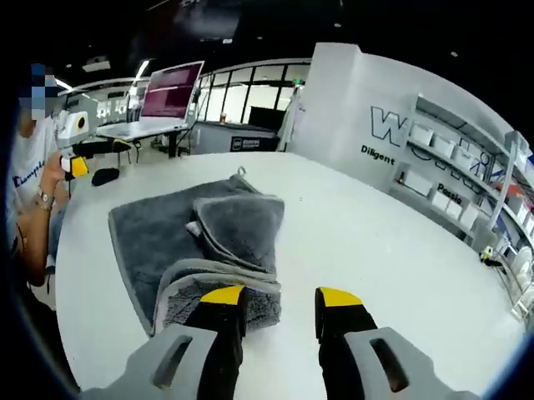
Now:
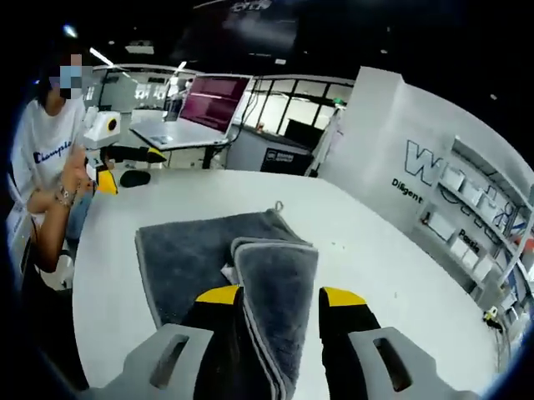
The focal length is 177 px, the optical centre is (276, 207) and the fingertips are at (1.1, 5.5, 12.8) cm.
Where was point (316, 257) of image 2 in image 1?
[282, 205]
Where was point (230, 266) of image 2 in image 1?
[194, 220]
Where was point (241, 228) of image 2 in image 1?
[205, 193]
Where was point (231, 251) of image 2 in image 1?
[194, 207]
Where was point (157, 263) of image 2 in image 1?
[125, 233]
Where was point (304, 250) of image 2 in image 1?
[267, 199]
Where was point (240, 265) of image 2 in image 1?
[203, 216]
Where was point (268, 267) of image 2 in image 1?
[230, 215]
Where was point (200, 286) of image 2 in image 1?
[167, 244]
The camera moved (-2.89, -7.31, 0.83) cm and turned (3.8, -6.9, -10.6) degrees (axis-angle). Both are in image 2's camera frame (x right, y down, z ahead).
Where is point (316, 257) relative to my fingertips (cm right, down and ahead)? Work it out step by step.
In image 1: (282, 205)
Lens distortion: small
Without the rotation = (282, 205) rotated by (-3.8, 6.9, 10.6) degrees = (303, 220)
Parallax in y = 220 − 257 = -37 px
Pixels from centre = 220 − 207 = 13 px
Depth = (focal length × move down − pixels from centre × move ahead) / parallax = (177 × (-7.31) − 13 × 0.83) / (-37) = (-1293.87 − 10.79) / (-37) = -1304.66 / (-37) = 35.3 cm
Right of the camera ≈ 8.3 cm
Down from the camera ≈ 10.4 cm
Offset = (right, down, depth) − fingertips = (8.3, 10.4, 35.3) − (1.1, 5.5, 12.8) = (7.2, 4.9, 22.5) cm
Between the fingers? no
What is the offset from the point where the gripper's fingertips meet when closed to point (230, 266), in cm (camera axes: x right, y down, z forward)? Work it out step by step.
In image 1: (194, 220)
Lens distortion: small
Without the rotation = (194, 220) rotated by (-3.8, 6.9, 10.6) degrees = (216, 218)
Parallax in y = 218 − 266 = -48 px
Pixels from centre = 218 − 207 = 11 px
Depth = (focal length × move down − pixels from centre × move ahead) / parallax = (177 × (-7.31) − 11 × 0.83) / (-48) = (-1293.87 − 9.13) / (-48) = -1303 / (-48) = 27.1 cm
Right of the camera ≈ -7.5 cm
Down from the camera ≈ 9.6 cm
Offset = (right, down, depth) − fingertips = (-7.5, 9.6, 27.1) − (1.1, 5.5, 12.8) = (-8.6, 4.1, 14.3) cm
Between the fingers? no
